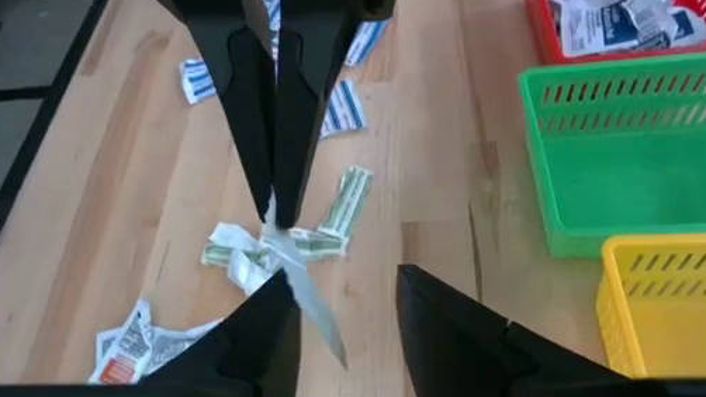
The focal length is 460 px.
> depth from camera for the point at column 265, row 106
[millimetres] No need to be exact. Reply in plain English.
Maybe 124 mm.
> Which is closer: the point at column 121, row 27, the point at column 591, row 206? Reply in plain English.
The point at column 591, row 206 sits closer.
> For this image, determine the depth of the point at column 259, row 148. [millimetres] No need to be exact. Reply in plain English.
It's about 122 mm away.
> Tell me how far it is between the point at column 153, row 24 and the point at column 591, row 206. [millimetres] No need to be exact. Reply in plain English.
Approximately 428 mm.
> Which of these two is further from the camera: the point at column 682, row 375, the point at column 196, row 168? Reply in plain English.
The point at column 196, row 168 sits farther back.
